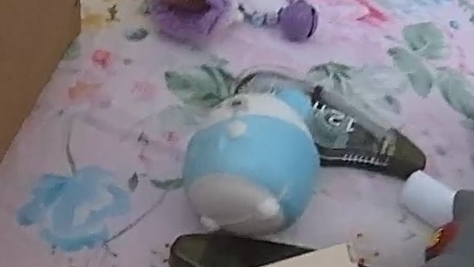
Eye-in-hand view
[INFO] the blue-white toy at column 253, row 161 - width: 0.044 m.
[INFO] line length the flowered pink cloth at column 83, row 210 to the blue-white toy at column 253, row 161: 0.067 m.
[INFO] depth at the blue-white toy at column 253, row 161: 0.175 m.
